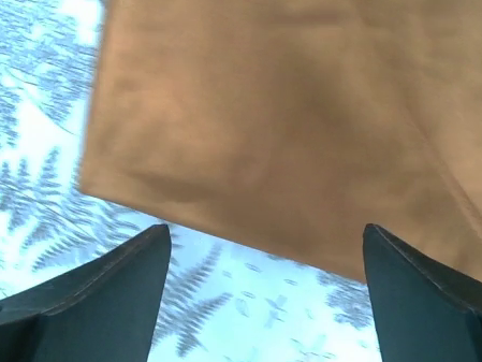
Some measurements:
the cloth near (312, 78) side relative to gripper (left/right): right
forward distance from the jaw tips along the gripper's pointing direction to the cloth near (312, 78) (meters): 0.087
